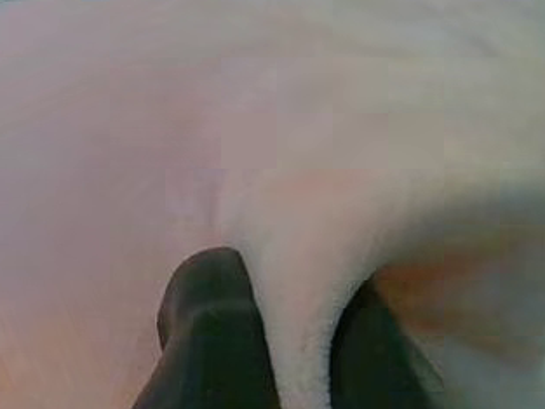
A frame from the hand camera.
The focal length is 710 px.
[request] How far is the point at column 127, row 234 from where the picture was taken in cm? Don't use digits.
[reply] Eleven centimetres
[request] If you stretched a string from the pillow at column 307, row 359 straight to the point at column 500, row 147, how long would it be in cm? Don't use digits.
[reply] Five centimetres
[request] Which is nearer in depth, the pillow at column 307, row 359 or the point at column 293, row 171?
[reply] The pillow at column 307, row 359
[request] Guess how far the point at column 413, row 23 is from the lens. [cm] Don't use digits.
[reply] Fifteen centimetres
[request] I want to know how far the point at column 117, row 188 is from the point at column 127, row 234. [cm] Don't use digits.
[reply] One centimetre
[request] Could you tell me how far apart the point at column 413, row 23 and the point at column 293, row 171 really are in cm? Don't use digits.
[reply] Seven centimetres
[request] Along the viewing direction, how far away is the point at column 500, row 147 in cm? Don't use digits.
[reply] Eleven centimetres
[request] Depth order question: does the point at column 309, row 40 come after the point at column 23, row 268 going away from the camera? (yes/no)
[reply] Yes
